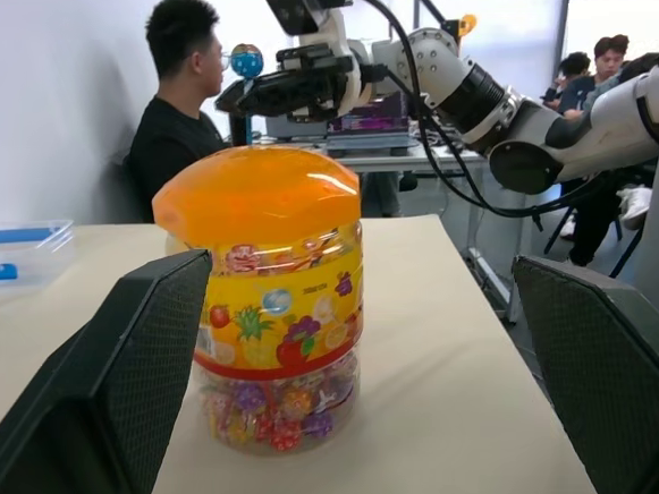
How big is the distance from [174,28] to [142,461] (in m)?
1.20

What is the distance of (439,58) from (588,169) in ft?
0.54

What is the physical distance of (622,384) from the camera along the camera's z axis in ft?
0.21

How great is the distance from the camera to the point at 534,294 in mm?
94

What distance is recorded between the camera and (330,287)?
0.31 meters

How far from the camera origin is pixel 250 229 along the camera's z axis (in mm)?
278

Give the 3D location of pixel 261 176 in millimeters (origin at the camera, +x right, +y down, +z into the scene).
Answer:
(-43, -45, 282)

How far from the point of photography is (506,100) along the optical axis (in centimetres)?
40.9

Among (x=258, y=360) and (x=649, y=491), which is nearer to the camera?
(x=649, y=491)

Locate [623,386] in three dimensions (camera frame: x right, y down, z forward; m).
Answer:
(0.043, 0.021, 0.065)

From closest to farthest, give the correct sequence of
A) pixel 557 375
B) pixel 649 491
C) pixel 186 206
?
1. pixel 649 491
2. pixel 557 375
3. pixel 186 206

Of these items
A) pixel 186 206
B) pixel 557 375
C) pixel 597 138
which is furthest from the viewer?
pixel 597 138

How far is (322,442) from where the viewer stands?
1.151 feet

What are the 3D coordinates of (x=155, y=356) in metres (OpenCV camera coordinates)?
(-0.027, 0.017, 0.070)

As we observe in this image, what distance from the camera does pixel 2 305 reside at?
0.57m

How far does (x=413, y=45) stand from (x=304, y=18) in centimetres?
10.9

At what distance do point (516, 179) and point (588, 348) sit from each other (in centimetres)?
39.1

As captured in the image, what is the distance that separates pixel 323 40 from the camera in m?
0.36

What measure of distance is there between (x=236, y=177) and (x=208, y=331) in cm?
10.9

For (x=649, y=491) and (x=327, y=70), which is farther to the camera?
(x=327, y=70)

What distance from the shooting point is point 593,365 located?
0.07 meters

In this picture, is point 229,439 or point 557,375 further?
point 229,439

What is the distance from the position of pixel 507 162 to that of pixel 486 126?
40 mm
